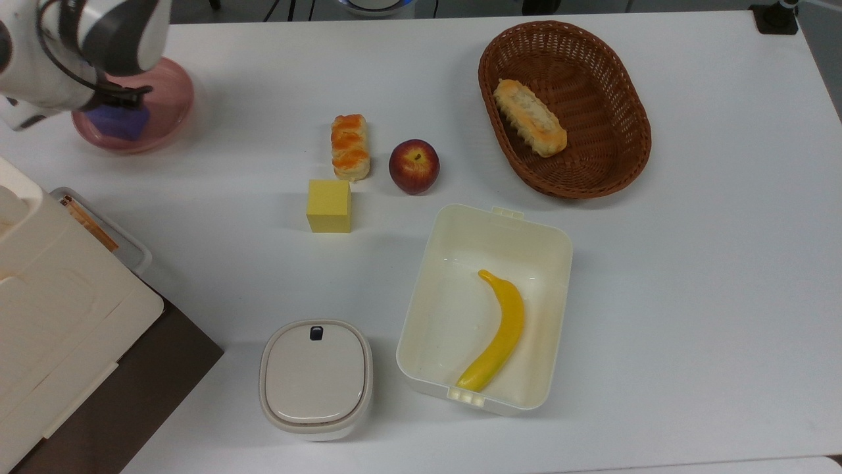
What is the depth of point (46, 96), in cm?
68.9
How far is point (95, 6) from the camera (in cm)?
63.2
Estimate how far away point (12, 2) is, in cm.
60.9
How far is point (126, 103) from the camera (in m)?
0.87
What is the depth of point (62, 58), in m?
0.69
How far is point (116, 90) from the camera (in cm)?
85.0
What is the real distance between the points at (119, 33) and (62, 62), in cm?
10.5
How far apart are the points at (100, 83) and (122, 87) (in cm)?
8.6
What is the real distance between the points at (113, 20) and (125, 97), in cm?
24.2
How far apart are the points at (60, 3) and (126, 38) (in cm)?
7.3
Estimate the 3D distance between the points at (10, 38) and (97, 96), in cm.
20.6
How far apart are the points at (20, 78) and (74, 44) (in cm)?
6.7
